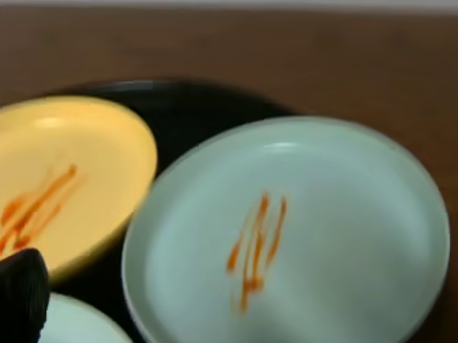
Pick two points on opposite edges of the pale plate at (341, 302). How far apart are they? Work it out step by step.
Actual size: about 18.3 cm
Edge pixels: (124, 244), (449, 247)
Size in pixels = sqrt((449 - 124)^2 + (247 - 244)^2) = 325 px
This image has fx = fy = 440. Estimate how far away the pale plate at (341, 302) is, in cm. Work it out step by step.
Distance = focal length * actual size / size in pixels = 440 * 18.3 / 325 = 24.8 cm
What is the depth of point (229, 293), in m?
0.251
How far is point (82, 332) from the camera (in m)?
0.226
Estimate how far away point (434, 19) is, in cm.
55.8
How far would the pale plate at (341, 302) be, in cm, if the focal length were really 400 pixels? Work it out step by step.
Distance = focal length * actual size / size in pixels = 400 * 18.3 / 325 = 22.5 cm
